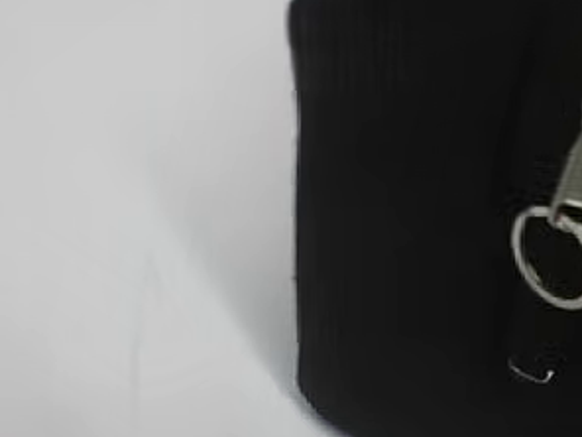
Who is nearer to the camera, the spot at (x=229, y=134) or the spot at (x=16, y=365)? the spot at (x=16, y=365)
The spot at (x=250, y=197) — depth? approx. 0.331 metres
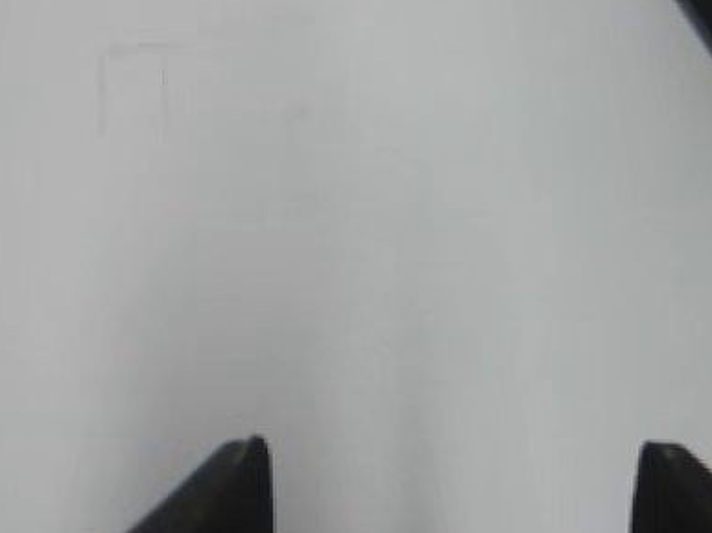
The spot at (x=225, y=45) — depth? approx. 0.366 metres
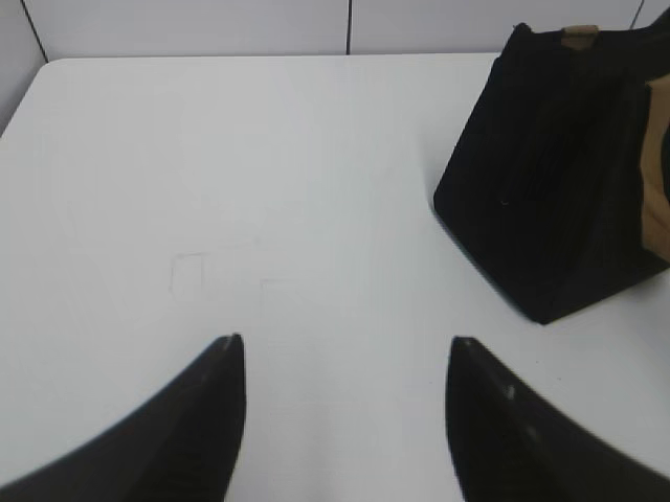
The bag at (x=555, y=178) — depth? approx. 0.328 metres
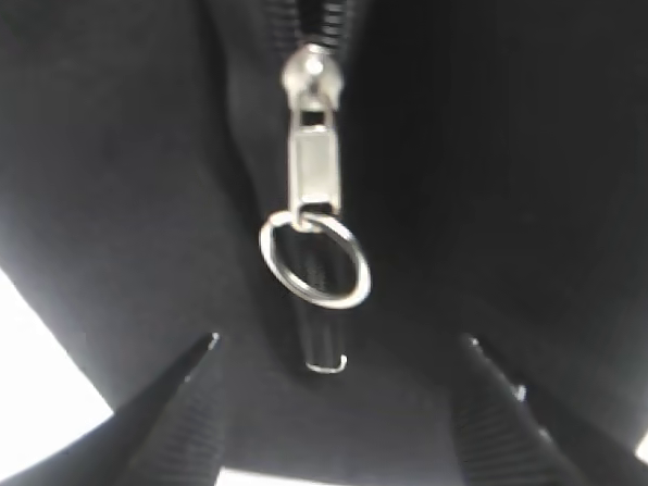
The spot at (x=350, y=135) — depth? approx. 0.128 metres
